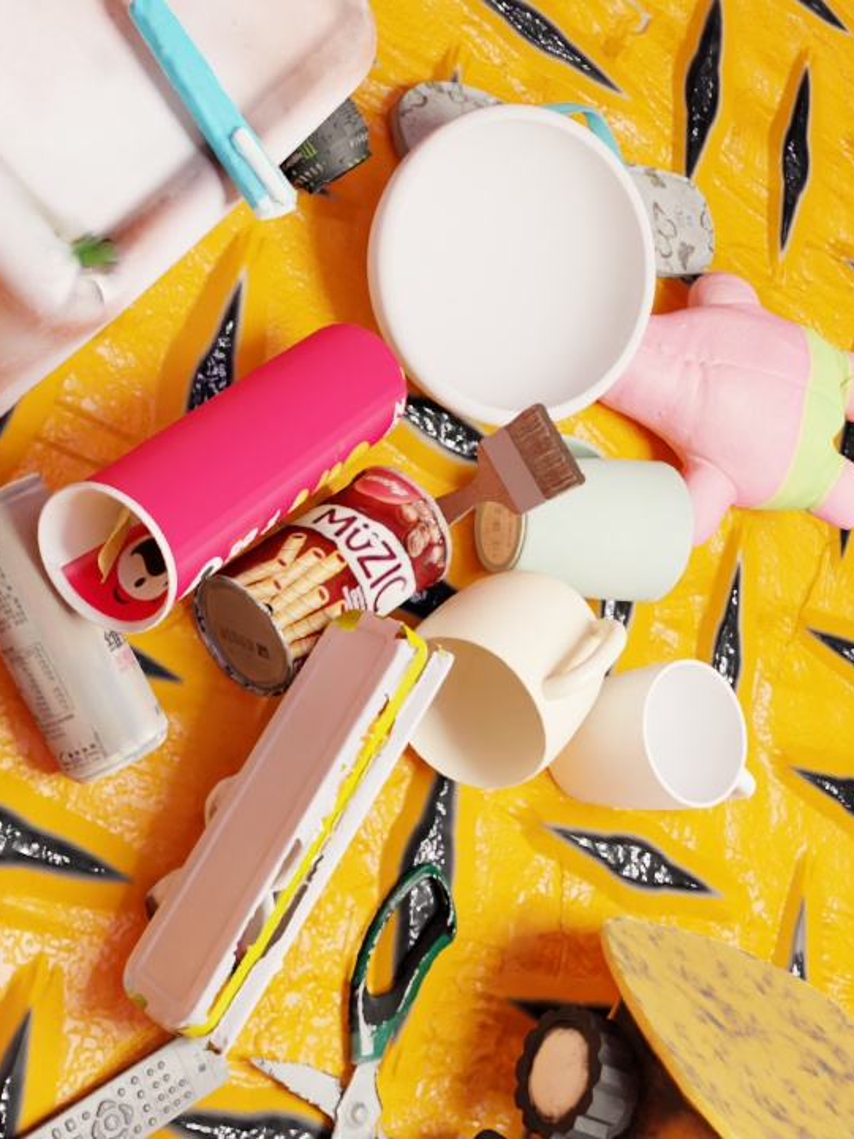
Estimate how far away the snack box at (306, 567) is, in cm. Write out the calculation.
Edge pixels: (212, 657), (434, 499)
Actual size parallel to the image plane ≈ 13.8 cm
Size in pixels = √((434 − 212)² + (657 − 499)²) = 272 px
Focal length ≈ 1450 px
Depth = focal length × actual size ÷ size in pixels = 1450 × 13.8 ÷ 272 = 73.6 cm
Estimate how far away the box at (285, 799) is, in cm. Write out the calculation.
Edge pixels: (413, 632), (144, 1012)
Actual size parallel to the image plane ≈ 21.2 cm
Size in pixels = √((413 − 144)² + (1012 − 632)²) = 466 px
Depth = focal length × actual size ÷ size in pixels = 1450 × 21.2 ÷ 466 = 66.0 cm
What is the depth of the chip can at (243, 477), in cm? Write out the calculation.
Edge pixels: (56, 591), (403, 373)
Actual size parallel to the image plane ≈ 19.5 cm
Size in pixels = √((403 − 56)² + (591 − 373)²) = 410 px
Depth = focal length × actual size ÷ size in pixels = 1450 × 19.5 ÷ 410 = 69.0 cm
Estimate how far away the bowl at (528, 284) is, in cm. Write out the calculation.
Edge pixels: (500, 104), (498, 427)
Actual size parallel to the image plane ≈ 18.5 cm
Size in pixels = √((500 − 498)² + (427 − 104)²) = 323 px
Depth = focal length × actual size ÷ size in pixels = 1450 × 18.5 ÷ 323 = 83.0 cm
